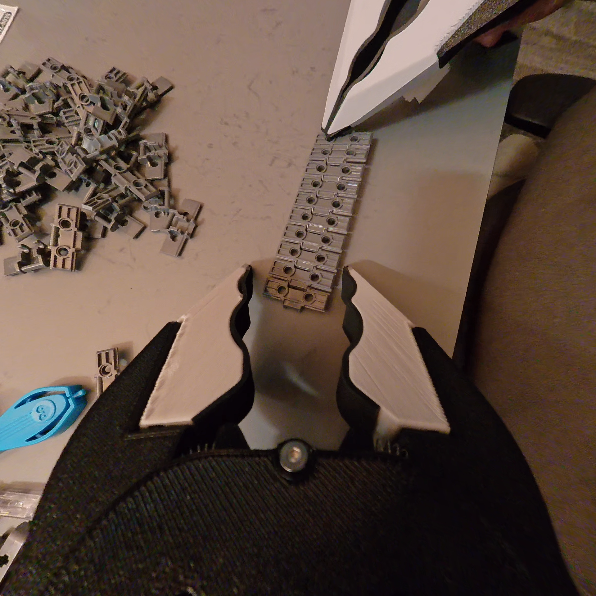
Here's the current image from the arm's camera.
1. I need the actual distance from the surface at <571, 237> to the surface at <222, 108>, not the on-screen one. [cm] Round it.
22
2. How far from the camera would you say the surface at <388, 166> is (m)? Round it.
0.17
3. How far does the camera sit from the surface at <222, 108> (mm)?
179
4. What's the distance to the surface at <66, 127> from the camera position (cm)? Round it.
17
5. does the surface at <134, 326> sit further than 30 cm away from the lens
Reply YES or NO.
NO
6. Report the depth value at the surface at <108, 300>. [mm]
148
